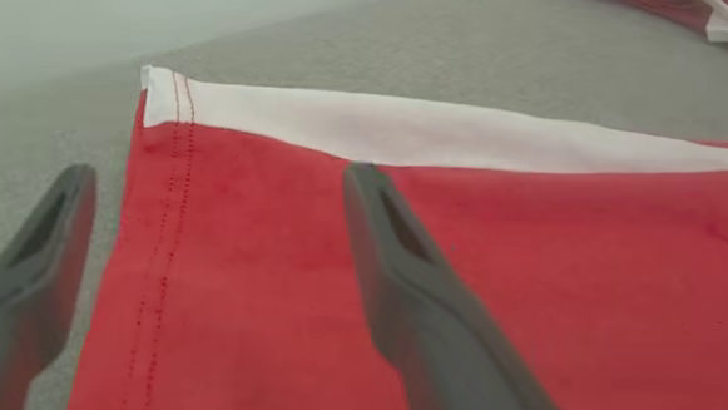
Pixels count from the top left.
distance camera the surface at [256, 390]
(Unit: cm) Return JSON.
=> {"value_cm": 16.1}
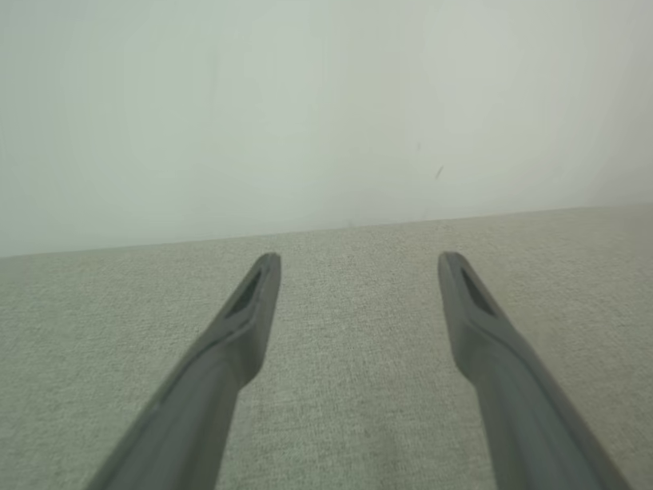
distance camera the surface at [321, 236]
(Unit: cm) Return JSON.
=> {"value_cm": 33.7}
